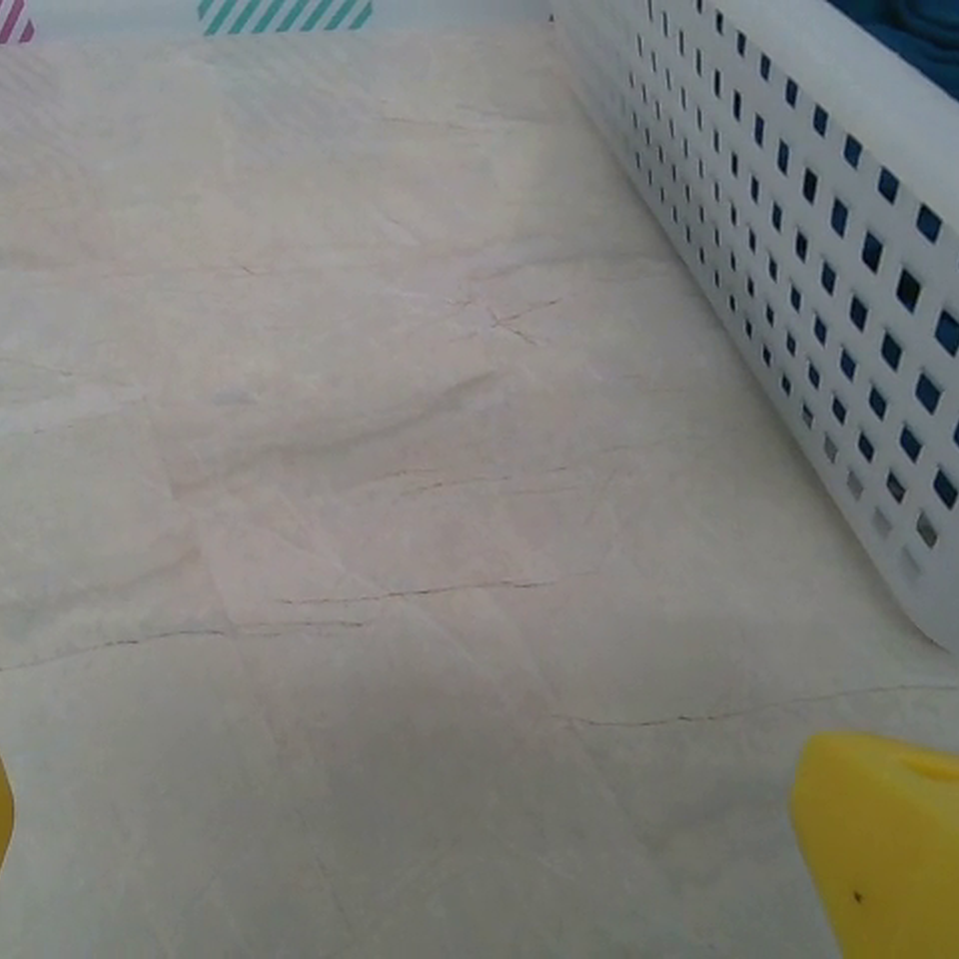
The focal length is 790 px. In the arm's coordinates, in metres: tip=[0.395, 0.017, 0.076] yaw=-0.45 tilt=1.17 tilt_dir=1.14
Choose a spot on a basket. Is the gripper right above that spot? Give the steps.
Basket: at (796, 260)
Where the gripper would land: (414, 906)
Offset right in the image ≈ 0.082 m
Offset up in the image ≈ 0.103 m
Image right, in the arm's axes = (cos(yaw), sin(yaw)) = (cos(-0.45), sin(-0.45)) = (0.900, -0.435)
Image up, in the arm's axes = (-sin(yaw), cos(yaw)) = (0.435, 0.900)
Move = offset right × image right + offset up × image up = 0.082 × (0.900, -0.435) + 0.103 × (0.435, 0.900) = (0.119, 0.057) m
New position = tip + move = (0.395, 0.017) + (0.119, 0.057) = (0.514, 0.074) m
Length of the move = √(0.119² + 0.057²) = 0.132 m
Lined up (within 0.02 m)? 0.132 ≥ 0.02, so no
